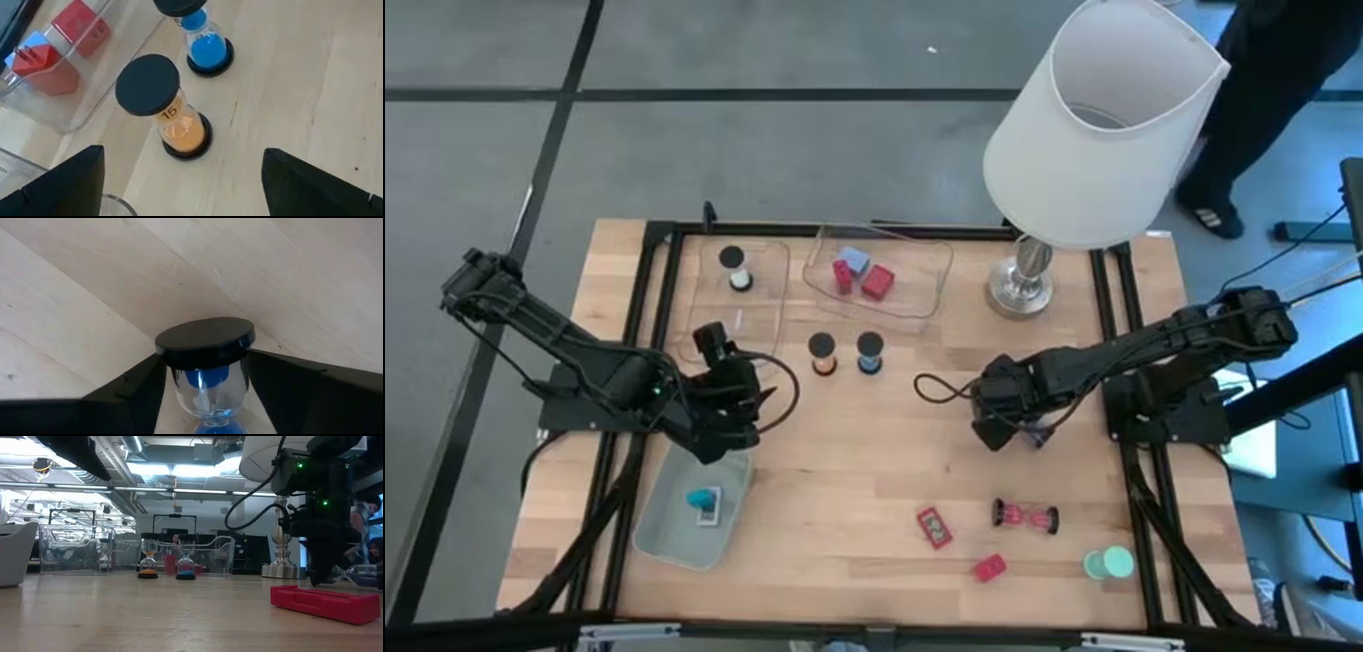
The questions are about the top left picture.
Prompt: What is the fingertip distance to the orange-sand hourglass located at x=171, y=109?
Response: The gap is 14.2 cm.

